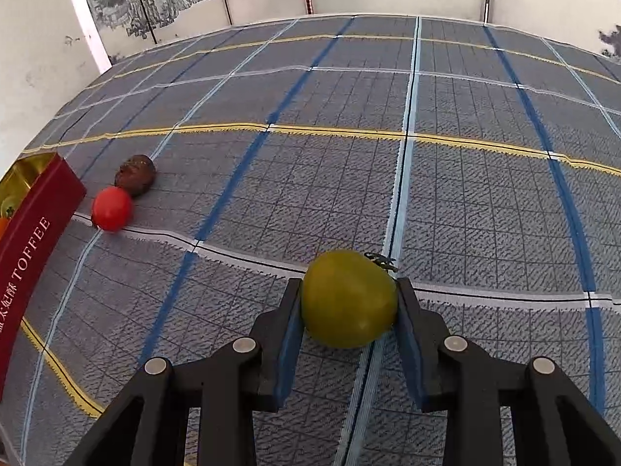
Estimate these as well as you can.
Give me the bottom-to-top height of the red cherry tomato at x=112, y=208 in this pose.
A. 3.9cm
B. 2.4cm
B
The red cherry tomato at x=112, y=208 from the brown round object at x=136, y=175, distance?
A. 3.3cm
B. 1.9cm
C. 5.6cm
A
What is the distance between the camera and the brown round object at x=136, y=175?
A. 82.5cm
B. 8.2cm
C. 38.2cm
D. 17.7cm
D
